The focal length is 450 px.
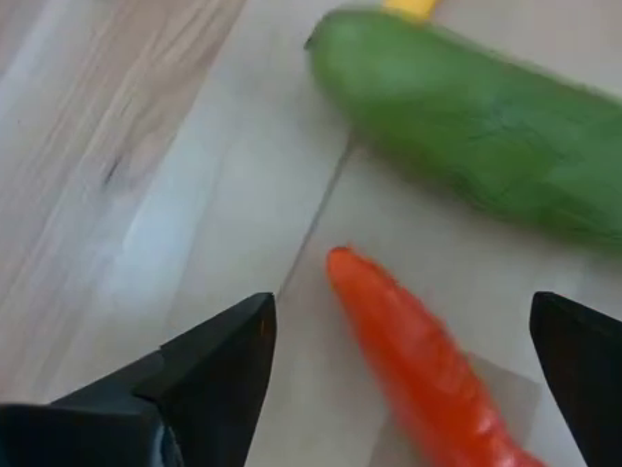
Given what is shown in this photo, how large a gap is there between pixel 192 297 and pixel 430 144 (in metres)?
0.075

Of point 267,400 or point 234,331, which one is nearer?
point 234,331

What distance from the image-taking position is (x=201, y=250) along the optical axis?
0.416 feet

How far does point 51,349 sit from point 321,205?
0.261 ft

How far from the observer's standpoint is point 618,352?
0.226 feet

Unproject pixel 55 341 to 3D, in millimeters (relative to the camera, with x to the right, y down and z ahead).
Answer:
(-65, 28, 121)

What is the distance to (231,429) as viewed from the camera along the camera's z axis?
0.272 feet

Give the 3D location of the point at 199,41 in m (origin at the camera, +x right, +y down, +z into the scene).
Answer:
(-0.031, -0.054, 0.131)

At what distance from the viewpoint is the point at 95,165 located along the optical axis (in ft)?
0.411

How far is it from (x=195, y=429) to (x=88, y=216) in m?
0.076

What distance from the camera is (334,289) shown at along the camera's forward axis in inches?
4.74

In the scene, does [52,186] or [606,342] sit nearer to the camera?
[606,342]

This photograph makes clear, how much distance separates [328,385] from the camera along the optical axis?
0.128 metres

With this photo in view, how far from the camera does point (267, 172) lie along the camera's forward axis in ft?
0.427

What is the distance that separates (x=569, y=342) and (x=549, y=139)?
0.050m

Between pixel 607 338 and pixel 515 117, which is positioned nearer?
pixel 607 338

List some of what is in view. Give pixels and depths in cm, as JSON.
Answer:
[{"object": "orange carrot", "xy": [420, 364], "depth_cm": 11.0}, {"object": "green cucumber", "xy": [563, 179], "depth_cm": 10.5}]

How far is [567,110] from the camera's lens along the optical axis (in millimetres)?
105
